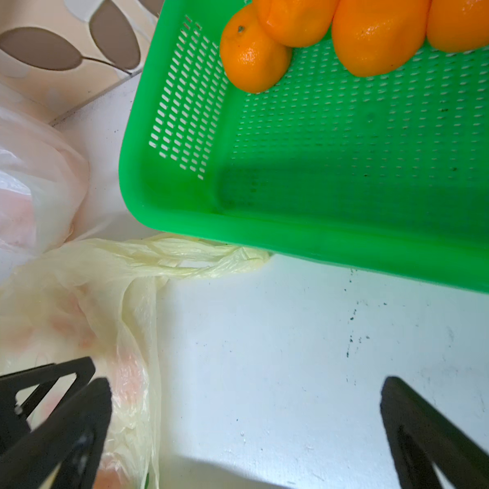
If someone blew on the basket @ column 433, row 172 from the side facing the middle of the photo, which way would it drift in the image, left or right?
Right
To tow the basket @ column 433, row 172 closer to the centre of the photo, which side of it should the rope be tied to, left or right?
Left
